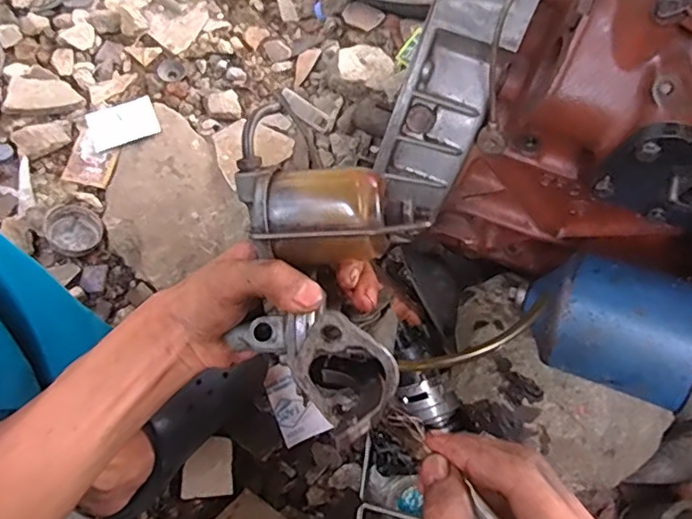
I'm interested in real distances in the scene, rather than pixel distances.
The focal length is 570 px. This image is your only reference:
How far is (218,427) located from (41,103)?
58.4 centimetres

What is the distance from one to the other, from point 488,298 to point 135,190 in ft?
1.70

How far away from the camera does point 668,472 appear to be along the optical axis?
62.0cm

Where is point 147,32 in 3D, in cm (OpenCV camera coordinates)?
(-33.5, -38.2, 95.5)

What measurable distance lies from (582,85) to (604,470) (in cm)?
37.0

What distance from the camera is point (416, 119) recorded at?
1.548 feet

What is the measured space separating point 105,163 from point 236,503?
524 mm

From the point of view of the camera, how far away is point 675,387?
457mm

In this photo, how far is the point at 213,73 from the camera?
93.4cm

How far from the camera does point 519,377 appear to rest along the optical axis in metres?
0.56

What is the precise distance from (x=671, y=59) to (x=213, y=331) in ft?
1.11

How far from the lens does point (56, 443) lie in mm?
328

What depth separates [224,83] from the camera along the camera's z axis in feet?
3.04

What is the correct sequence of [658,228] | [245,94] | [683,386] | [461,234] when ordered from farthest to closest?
[245,94] → [461,234] → [658,228] → [683,386]

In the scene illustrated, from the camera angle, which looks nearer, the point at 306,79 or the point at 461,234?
the point at 461,234

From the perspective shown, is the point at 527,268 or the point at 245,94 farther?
the point at 245,94

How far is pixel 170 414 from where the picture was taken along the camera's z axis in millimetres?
606

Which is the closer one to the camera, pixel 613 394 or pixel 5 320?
pixel 5 320

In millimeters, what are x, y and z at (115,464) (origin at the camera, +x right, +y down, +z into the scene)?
(-234, 208, 561)

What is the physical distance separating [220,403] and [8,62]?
0.68 m

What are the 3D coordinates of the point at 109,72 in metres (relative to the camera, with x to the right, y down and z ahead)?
(-0.389, -0.306, 0.924)

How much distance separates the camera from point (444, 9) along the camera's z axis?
1.486 ft

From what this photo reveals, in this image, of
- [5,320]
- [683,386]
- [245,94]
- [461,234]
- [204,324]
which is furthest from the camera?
[245,94]
